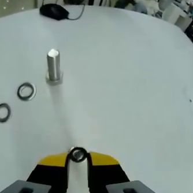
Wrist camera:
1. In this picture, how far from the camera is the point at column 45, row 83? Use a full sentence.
In camera coordinates, the point at column 45, row 83 has a depth of 8.2 inches.
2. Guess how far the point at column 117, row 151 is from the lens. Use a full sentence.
The point at column 117, row 151 sits 7.4 inches from the camera.
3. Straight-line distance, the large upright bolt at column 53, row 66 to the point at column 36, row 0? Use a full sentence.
The large upright bolt at column 53, row 66 and the point at column 36, row 0 sit about 118.3 inches from each other.
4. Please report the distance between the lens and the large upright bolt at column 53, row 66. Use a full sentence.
The large upright bolt at column 53, row 66 has a depth from the camera of 7.0 inches.
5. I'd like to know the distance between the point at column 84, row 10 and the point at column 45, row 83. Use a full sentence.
A string stretched from the point at column 84, row 10 to the point at column 45, row 83 would measure 13.7 inches.
